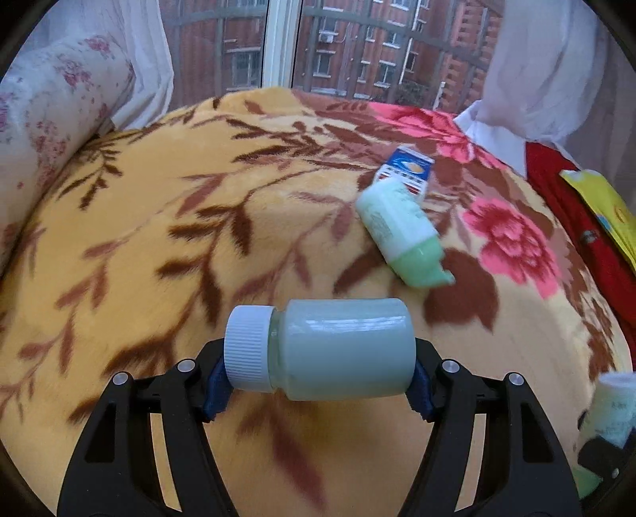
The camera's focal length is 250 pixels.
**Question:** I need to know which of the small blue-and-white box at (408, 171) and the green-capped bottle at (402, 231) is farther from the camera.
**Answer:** small blue-and-white box

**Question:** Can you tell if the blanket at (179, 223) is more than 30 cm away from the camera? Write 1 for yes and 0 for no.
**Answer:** 0

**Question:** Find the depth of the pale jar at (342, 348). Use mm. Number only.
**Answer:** 78

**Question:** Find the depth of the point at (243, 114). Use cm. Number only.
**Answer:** 33.2

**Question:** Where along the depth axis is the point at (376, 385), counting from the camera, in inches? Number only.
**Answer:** 3.1

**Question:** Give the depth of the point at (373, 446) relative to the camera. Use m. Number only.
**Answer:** 0.106

